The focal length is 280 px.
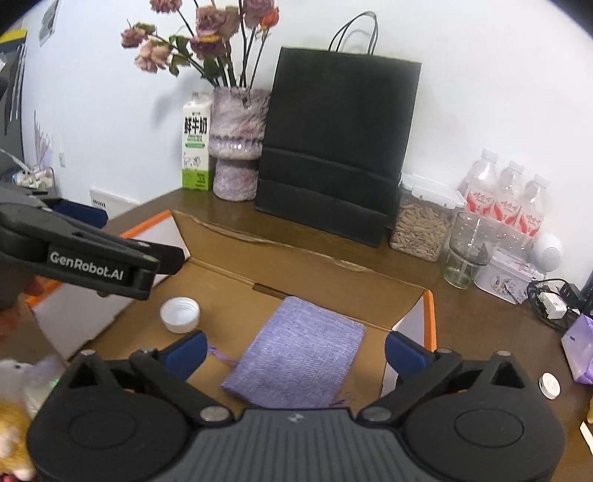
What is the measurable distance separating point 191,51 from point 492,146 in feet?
2.15

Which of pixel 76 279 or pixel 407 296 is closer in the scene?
pixel 76 279

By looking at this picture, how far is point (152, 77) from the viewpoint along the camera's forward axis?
609mm

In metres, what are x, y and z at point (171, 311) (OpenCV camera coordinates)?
(-0.133, 0.047, 0.269)

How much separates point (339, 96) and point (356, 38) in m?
0.18

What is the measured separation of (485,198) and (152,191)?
0.95m

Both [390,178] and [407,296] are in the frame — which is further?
[390,178]

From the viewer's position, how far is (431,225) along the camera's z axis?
42.7 centimetres

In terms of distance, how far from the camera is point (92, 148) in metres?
0.87

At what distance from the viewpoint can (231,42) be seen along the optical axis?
1.317 feet

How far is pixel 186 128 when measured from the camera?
20.96 inches

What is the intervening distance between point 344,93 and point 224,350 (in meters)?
0.41

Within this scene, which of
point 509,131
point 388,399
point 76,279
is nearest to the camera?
point 388,399

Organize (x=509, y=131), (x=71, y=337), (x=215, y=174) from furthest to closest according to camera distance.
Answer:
(x=215, y=174) → (x=509, y=131) → (x=71, y=337)

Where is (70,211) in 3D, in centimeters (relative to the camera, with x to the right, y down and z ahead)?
(-19.0, -4.7, 16.9)

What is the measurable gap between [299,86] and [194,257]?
1.098ft

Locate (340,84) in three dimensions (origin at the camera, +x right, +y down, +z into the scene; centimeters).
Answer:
(7.0, -29.9, 37.7)

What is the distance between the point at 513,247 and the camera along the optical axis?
1.356ft

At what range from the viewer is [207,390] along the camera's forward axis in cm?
21.7

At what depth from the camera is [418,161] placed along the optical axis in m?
0.48

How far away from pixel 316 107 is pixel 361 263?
10.84 inches

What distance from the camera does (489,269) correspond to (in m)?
0.39

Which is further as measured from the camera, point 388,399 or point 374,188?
point 374,188
